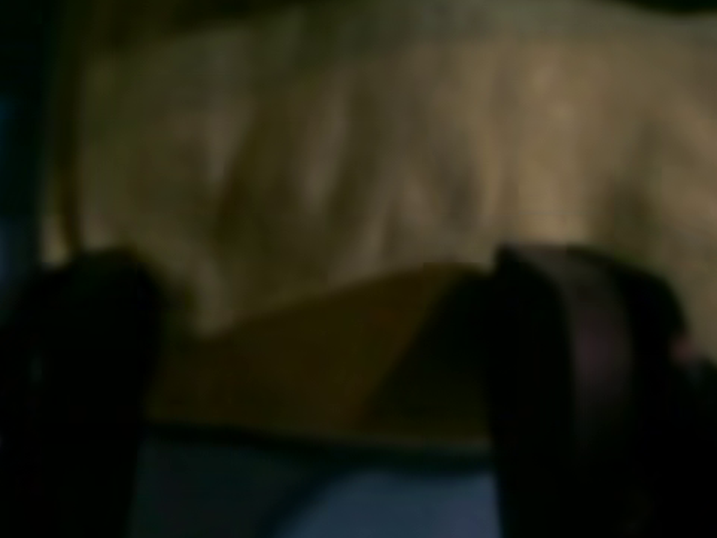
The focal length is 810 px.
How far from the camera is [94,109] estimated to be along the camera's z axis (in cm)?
10.9

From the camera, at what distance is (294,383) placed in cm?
10.7

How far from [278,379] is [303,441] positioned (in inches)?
0.89

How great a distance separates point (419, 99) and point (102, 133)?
4.2 centimetres

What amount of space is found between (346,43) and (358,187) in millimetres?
19

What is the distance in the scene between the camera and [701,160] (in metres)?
0.117

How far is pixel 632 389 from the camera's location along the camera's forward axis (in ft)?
0.252

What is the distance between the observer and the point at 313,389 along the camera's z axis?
0.353 feet

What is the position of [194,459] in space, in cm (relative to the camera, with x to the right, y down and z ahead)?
(-2.5, 3.0, 12.3)

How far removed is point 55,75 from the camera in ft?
0.378

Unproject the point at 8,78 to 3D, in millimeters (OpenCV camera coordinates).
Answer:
(-50, -27, 119)

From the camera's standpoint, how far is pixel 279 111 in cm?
10.9

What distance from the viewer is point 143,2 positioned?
11.0 centimetres

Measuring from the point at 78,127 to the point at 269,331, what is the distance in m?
0.037

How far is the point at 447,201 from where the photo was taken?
0.350ft

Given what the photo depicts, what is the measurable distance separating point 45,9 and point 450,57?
5.8 centimetres

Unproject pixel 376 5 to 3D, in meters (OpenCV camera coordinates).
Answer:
(0.002, -0.034, 0.110)

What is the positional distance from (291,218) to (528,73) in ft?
0.123
